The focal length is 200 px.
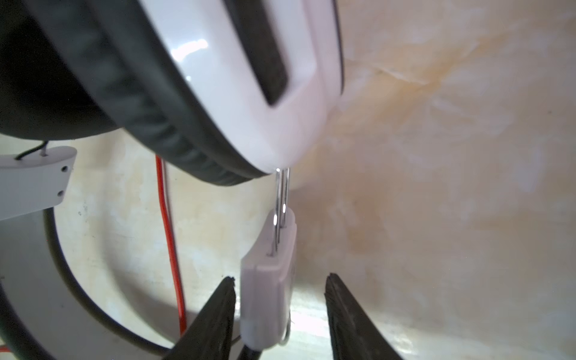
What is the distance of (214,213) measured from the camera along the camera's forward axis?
0.13 meters

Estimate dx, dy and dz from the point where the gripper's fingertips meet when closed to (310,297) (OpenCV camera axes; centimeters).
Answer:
(1.8, 1.5, 1.8)

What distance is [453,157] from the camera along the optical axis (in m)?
0.10

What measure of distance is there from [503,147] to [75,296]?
0.29 m

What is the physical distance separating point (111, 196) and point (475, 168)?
0.23 metres

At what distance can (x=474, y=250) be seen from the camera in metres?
0.09

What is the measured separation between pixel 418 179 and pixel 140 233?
0.18 meters

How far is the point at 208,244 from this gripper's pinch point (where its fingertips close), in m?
0.06

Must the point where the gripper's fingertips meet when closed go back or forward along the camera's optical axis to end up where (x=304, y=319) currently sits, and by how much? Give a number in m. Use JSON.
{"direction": "forward", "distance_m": 0.018}

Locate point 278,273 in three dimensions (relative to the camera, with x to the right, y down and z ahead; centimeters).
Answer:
(0.0, 3.1, 6.5)

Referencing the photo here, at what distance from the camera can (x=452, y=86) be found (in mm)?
96

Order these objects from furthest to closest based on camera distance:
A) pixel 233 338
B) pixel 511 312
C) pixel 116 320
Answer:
pixel 116 320 > pixel 233 338 > pixel 511 312

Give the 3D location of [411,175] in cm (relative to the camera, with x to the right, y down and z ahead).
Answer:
(6.5, 0.2, 10.0)

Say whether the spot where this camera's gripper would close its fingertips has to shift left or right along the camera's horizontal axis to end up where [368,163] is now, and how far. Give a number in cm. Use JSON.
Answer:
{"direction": "right", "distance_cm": 4.8}

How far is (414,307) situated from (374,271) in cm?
2.3

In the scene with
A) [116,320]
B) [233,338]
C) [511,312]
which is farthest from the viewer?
[116,320]

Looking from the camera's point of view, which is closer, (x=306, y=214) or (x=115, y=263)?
(x=306, y=214)

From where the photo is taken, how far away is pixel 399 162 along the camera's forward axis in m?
0.10

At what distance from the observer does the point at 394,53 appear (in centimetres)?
10.3

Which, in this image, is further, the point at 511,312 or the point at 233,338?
the point at 233,338

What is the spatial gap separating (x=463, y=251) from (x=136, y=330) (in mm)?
207

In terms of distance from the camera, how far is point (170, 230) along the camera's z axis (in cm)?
13.9

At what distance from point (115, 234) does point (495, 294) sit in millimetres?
228

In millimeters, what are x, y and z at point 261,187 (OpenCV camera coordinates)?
(-11, 9, 121)

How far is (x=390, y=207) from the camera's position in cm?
10.2

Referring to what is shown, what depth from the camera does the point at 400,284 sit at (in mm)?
100

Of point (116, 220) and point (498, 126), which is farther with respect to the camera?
point (116, 220)
